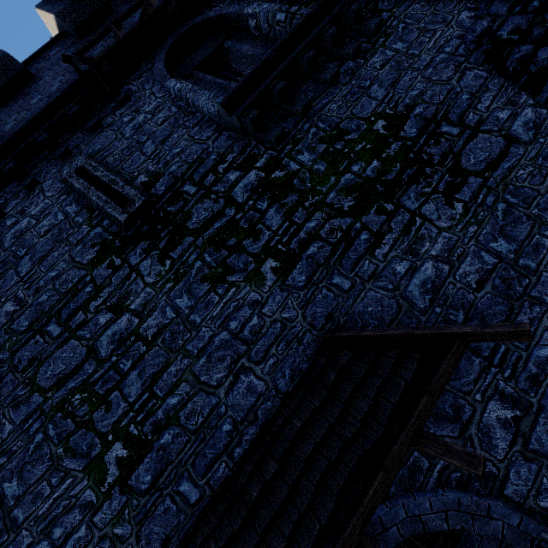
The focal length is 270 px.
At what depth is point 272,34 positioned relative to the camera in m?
7.38

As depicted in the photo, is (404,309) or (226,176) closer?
(404,309)

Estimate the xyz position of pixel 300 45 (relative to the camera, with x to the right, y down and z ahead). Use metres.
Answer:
(0.57, -4.80, 5.76)

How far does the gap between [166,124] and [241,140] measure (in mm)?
2018

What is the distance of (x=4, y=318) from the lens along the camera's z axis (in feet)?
16.8

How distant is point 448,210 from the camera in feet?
14.3

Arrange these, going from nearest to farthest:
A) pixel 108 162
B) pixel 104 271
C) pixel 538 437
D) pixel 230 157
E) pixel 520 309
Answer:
pixel 538 437, pixel 520 309, pixel 104 271, pixel 230 157, pixel 108 162

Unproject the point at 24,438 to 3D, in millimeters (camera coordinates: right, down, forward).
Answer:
(-3832, 2531, 4207)

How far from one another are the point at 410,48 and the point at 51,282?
8759 millimetres

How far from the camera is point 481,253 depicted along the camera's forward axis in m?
4.03

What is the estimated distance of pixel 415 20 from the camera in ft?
20.2

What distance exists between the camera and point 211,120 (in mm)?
6137

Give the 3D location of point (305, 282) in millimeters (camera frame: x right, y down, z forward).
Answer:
(495, 142, 4336)

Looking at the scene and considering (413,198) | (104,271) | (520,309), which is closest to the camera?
(520,309)

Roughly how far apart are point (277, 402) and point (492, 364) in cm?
282

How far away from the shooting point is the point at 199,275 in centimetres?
473

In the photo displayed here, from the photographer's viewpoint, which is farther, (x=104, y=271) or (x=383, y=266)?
(x=104, y=271)

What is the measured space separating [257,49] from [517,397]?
9242mm

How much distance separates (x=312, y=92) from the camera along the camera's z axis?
232 inches

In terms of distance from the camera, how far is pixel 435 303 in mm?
3883

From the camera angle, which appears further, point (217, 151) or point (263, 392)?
point (217, 151)

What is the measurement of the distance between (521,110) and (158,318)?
7226 millimetres

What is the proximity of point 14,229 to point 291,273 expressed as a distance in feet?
20.4
